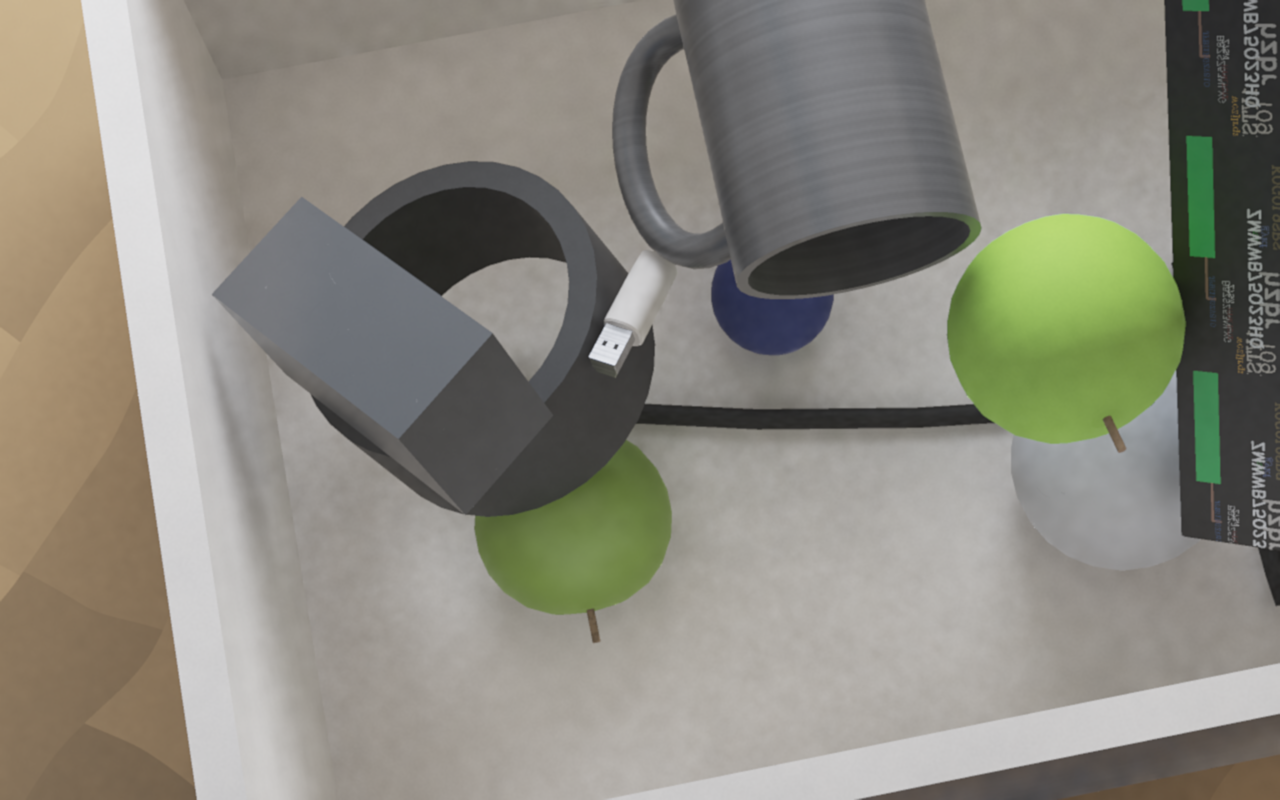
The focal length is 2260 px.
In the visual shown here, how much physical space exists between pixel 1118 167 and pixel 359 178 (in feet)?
0.828

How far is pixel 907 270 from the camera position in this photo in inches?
24.27

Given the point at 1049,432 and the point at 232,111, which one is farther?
the point at 232,111

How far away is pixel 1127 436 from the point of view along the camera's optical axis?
658mm

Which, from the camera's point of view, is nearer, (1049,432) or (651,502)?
(1049,432)

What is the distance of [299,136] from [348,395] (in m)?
0.201

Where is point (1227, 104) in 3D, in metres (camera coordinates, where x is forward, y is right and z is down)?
(0.582, 0.151, -0.076)

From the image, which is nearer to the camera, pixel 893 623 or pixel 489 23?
pixel 893 623

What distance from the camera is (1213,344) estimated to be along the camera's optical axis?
611mm

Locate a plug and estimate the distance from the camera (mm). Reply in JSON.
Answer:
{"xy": [633, 311], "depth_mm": 624}

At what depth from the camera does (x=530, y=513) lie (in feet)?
2.175

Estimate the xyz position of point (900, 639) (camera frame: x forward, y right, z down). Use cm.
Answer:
(71.0, 8.2, 7.5)

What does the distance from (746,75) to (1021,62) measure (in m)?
0.212

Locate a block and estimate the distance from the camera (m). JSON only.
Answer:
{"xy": [385, 353], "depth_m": 0.582}

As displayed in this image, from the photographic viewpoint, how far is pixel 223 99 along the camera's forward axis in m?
0.756

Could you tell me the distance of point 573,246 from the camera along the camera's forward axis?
63.3 cm

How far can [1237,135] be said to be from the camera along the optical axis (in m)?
0.584

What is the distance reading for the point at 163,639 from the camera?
2.349 ft

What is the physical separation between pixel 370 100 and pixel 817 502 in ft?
0.665
